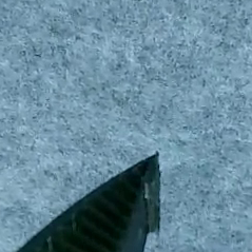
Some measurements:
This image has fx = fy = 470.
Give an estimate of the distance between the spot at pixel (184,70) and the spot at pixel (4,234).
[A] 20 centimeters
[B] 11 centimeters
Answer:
[B] 11 centimeters
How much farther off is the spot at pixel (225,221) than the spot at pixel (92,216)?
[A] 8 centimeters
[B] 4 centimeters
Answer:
[A] 8 centimeters
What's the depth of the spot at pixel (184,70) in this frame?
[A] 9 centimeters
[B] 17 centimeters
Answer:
[B] 17 centimeters
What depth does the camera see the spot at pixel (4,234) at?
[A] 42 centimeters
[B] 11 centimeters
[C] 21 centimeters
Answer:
[C] 21 centimeters
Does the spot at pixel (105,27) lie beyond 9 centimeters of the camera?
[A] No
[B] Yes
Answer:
[B] Yes
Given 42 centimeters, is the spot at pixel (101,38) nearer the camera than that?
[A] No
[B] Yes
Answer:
[B] Yes
